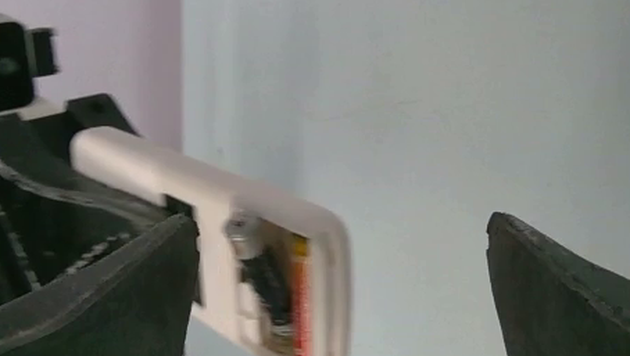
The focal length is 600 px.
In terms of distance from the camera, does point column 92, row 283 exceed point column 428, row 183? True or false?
False.
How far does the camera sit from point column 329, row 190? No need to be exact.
Depth: 0.61 m.
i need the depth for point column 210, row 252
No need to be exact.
That's 0.19 m.
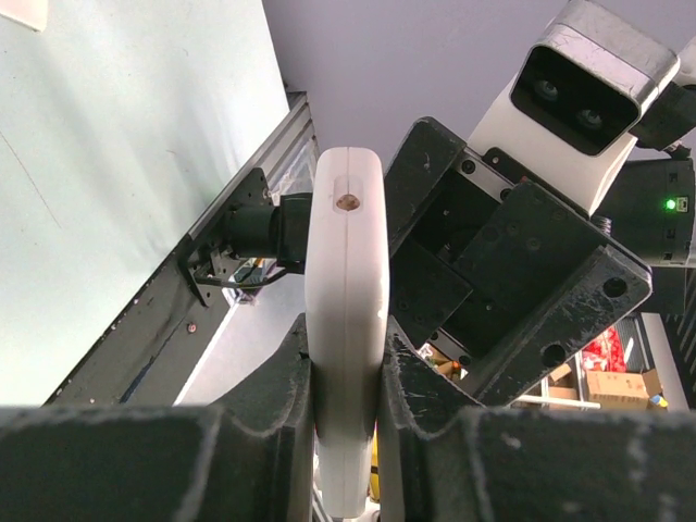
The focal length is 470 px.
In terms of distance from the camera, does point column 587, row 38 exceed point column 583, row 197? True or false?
False.
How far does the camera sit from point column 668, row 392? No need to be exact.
Depth: 3.83 m.
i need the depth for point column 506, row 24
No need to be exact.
That's 0.62 m.
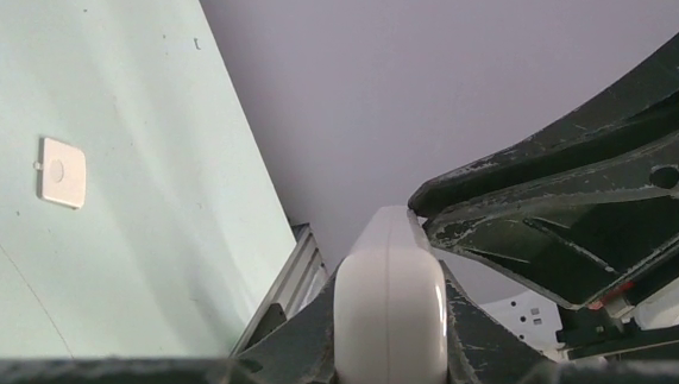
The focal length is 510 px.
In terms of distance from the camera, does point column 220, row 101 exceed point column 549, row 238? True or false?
True.
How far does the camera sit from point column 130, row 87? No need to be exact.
Depth: 0.52 m.
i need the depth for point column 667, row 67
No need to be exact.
That's 0.17 m.
